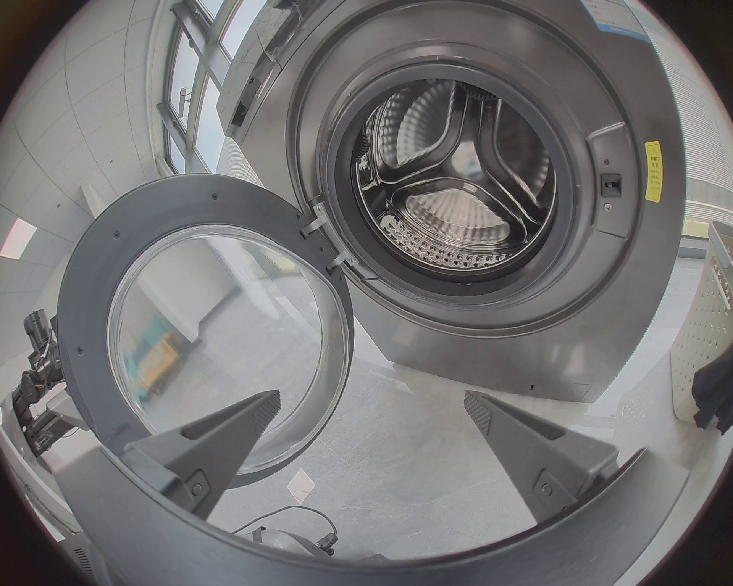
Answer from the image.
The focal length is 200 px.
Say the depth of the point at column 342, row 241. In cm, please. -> 30.9 centimeters
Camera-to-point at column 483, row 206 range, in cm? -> 42.0 centimeters
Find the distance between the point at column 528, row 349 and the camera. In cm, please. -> 25.2 centimeters
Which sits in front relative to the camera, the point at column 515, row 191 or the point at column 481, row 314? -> The point at column 481, row 314
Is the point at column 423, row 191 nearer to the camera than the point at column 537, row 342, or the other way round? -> The point at column 537, row 342
